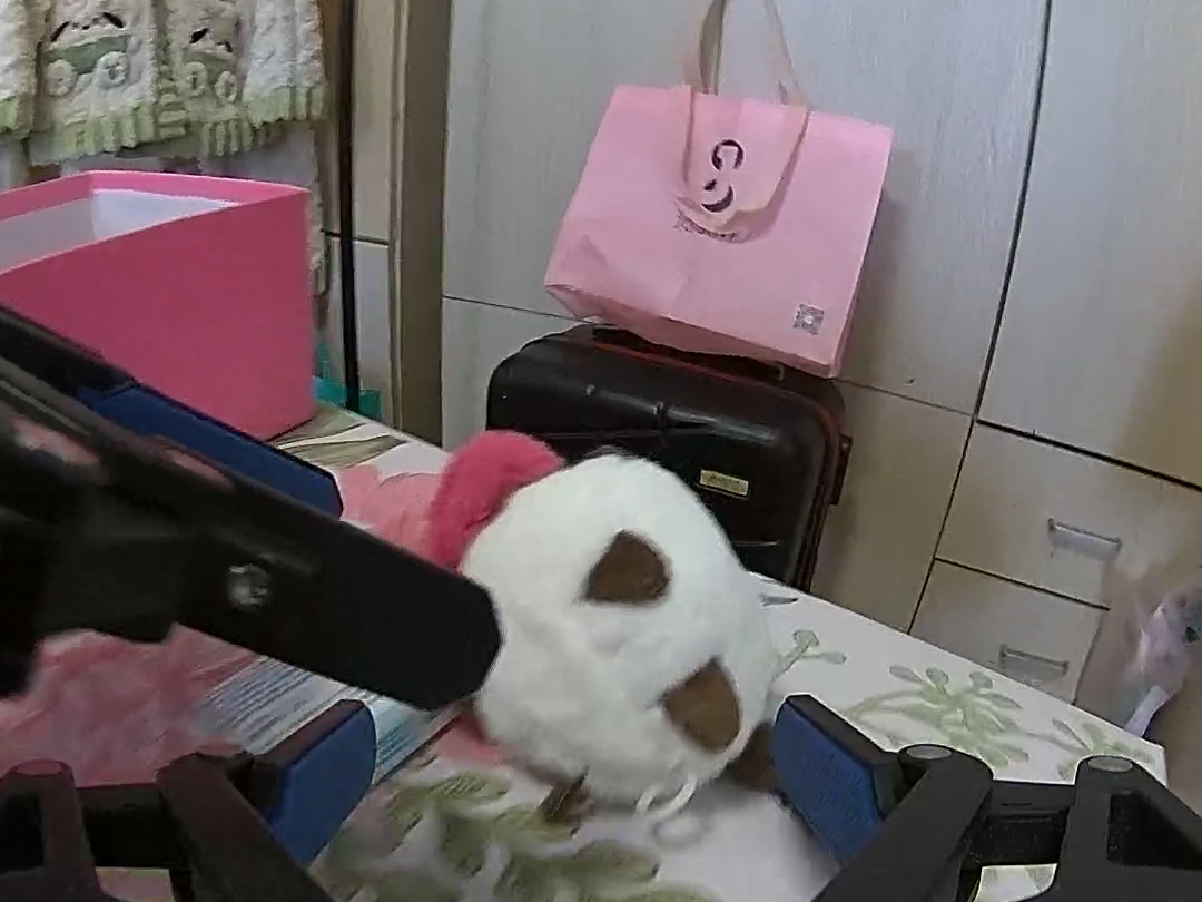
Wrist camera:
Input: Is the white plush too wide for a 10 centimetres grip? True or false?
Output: False.
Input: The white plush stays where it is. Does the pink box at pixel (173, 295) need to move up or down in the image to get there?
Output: down
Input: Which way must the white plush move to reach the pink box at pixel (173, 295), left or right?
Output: left
